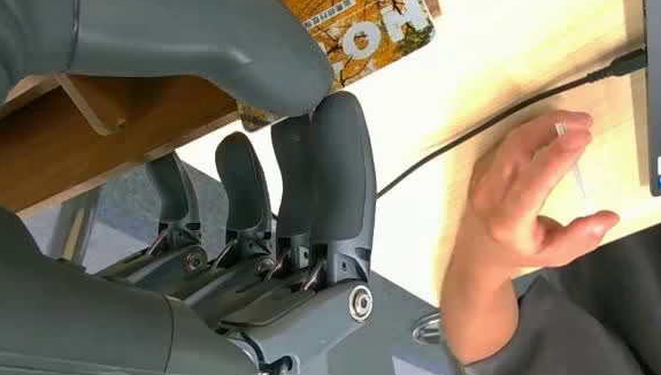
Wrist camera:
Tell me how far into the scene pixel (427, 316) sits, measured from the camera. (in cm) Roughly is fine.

about 240 cm

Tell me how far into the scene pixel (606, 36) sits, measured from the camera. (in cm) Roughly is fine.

about 30 cm

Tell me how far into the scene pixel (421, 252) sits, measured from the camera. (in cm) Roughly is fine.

about 46 cm

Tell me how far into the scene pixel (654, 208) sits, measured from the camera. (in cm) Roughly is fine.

about 45 cm

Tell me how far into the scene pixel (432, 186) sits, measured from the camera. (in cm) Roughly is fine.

about 39 cm

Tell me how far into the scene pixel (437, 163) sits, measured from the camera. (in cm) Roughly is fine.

about 37 cm

